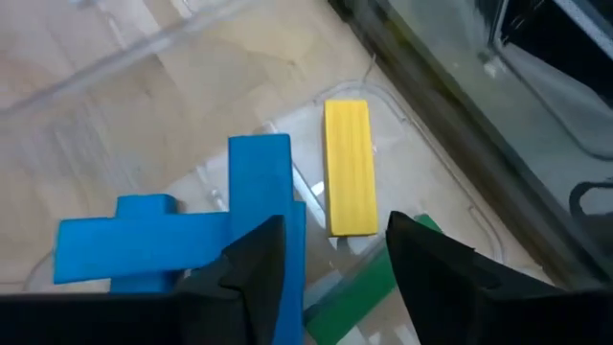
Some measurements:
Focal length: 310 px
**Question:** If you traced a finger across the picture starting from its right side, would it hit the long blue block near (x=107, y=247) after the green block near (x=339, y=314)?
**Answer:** yes

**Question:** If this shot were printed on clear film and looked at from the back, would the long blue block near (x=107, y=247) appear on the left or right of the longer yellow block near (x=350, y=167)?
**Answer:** right

